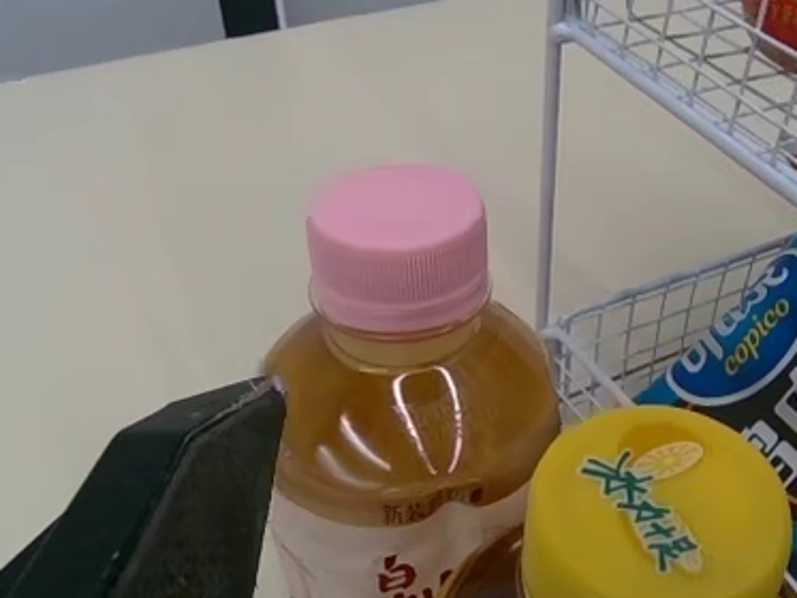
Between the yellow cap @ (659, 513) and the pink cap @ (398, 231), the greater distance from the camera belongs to the pink cap.
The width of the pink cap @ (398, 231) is 3 cm.
